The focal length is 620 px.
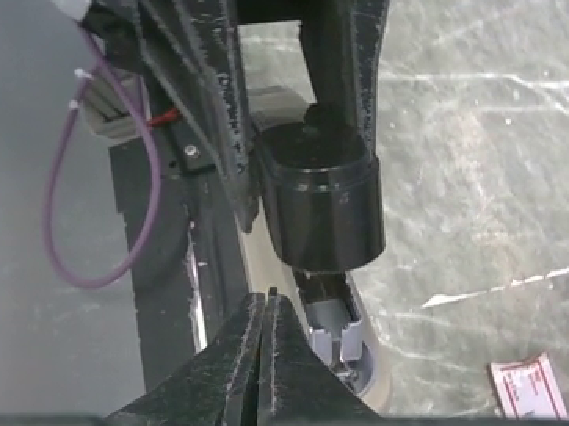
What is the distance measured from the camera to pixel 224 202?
0.516 metres

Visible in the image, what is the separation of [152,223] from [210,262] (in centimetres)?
5.6

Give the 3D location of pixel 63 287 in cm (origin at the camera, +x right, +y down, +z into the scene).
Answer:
(-19.0, 6.4, 52.8)

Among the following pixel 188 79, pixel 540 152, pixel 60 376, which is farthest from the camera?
pixel 60 376

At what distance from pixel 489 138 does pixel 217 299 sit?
24.9cm

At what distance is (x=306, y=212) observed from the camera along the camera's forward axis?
0.145 m

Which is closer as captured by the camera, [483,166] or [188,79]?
[188,79]

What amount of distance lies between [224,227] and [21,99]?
0.259 meters

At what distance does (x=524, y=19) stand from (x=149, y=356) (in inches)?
16.09

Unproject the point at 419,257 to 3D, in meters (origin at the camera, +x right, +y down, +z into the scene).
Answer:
(0.102, 0.034, 0.465)

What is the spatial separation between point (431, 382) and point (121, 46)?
0.329 metres

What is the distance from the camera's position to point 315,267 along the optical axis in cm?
15.0

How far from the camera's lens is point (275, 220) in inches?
6.06

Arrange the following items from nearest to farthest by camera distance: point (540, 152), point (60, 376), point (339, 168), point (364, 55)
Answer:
point (339, 168) → point (364, 55) → point (540, 152) → point (60, 376)

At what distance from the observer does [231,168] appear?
17.0 cm

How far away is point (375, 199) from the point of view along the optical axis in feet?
0.482

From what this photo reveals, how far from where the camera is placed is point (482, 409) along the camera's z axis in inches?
16.58

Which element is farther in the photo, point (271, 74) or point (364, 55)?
point (271, 74)

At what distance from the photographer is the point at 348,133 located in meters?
0.162

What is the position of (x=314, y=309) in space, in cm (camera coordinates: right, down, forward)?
(0.8, 2.7, 17.3)

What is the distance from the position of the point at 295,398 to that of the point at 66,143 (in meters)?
0.537

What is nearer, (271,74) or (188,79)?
(188,79)

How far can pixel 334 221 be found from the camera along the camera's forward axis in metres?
0.144
